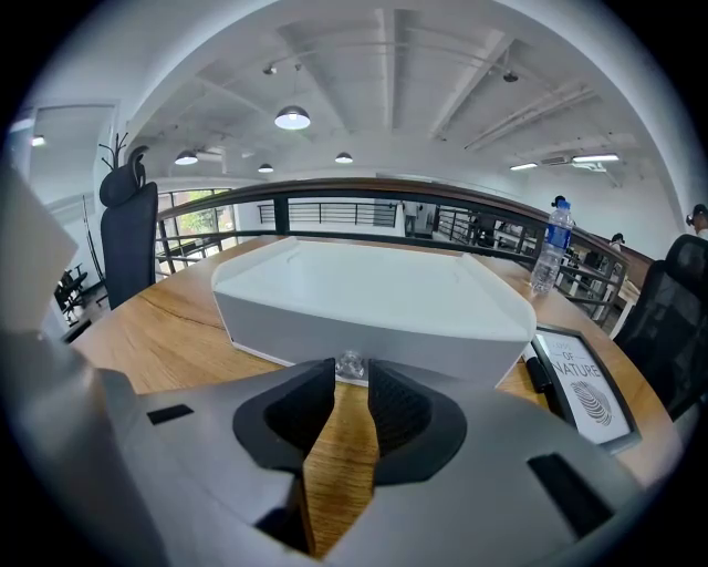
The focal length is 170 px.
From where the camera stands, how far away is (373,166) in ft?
15.607

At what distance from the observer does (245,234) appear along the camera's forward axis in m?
0.780

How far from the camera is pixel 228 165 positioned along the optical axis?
136.50 inches

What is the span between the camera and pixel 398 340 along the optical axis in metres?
0.108

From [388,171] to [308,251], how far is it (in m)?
5.879

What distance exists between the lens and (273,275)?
14.0 centimetres

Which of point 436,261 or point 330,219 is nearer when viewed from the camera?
point 436,261

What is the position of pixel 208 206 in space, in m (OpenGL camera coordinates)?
(-0.857, 0.429, -0.750)

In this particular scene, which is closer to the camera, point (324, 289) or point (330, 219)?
point (324, 289)

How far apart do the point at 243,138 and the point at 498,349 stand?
599.8cm

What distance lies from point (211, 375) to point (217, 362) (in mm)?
16

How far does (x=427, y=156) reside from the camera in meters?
4.213

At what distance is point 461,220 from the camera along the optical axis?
3.694m

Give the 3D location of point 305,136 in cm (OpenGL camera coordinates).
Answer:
(-155.2, 461.4, -431.0)

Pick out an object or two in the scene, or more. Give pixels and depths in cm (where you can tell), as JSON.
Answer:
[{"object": "dark railing", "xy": [331, 202], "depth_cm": 571.2}, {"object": "small clear knob", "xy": [350, 362]}]

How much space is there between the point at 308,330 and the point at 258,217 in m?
7.709

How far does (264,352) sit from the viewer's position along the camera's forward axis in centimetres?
13.3

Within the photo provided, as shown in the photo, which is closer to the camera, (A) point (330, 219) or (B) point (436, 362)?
(B) point (436, 362)
